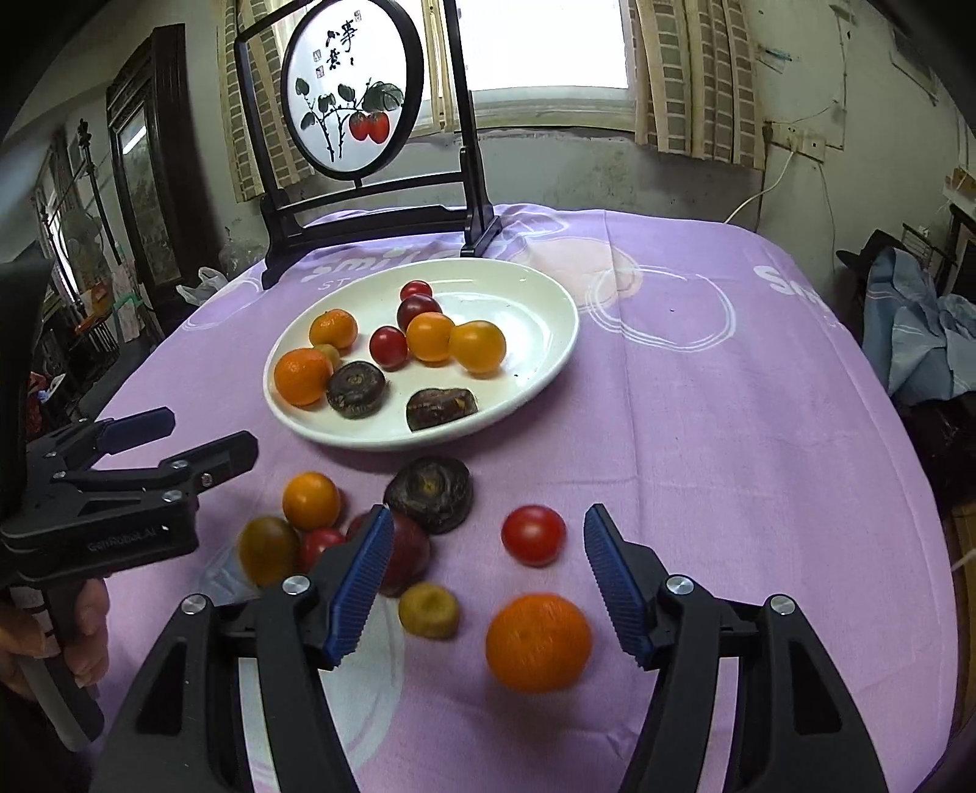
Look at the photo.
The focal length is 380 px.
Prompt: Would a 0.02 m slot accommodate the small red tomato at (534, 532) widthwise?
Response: No

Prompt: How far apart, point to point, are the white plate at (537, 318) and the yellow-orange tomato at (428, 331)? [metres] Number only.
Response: 0.10

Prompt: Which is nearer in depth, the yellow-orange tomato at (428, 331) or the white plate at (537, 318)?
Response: yellow-orange tomato

